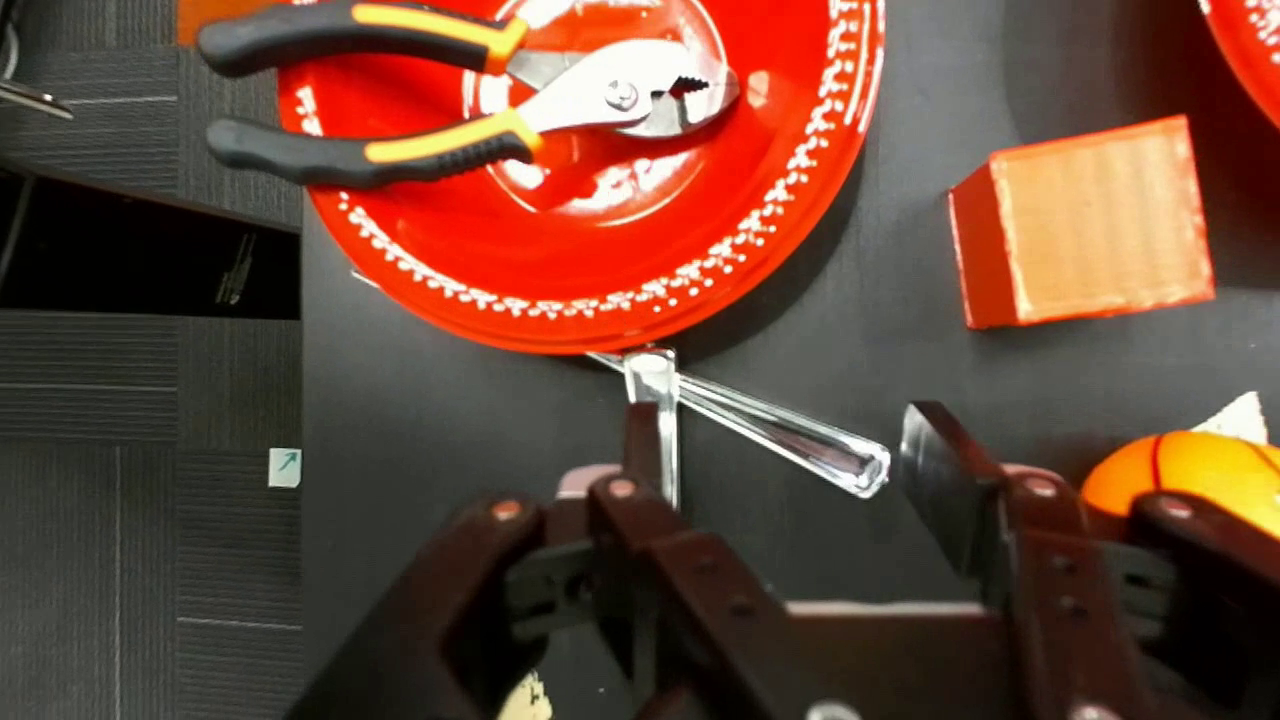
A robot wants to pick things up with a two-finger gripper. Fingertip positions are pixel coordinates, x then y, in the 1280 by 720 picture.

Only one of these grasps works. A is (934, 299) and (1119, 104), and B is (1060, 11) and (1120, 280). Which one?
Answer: A

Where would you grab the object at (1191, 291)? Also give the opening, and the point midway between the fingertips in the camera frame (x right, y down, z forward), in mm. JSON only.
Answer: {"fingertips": [[1014, 107], [1072, 374]], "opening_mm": 82, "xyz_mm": [120, -36, 221]}

